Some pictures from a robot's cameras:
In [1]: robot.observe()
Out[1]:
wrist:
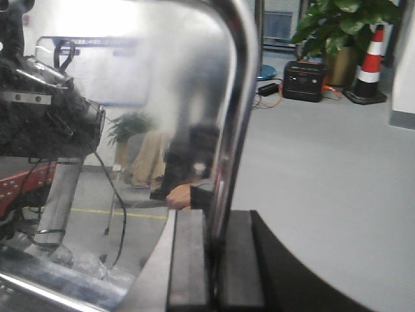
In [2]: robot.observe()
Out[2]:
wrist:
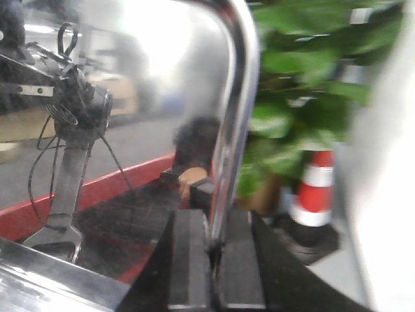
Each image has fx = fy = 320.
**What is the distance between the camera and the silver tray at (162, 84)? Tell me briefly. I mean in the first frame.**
0.252 m, roughly.

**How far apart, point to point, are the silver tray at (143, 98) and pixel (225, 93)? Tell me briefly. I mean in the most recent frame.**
Close to 0.054 m.

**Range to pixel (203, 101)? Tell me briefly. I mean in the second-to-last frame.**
Estimated at 0.185 m.

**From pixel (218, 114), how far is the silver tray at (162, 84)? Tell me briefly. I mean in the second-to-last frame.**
My estimate is 0.110 m.

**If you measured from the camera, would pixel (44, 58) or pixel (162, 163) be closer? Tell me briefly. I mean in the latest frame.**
The nearer one is pixel (44, 58).

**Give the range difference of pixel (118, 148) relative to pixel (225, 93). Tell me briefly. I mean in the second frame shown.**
By about 0.026 m.

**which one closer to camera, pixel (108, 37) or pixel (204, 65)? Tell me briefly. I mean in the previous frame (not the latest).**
pixel (204, 65)

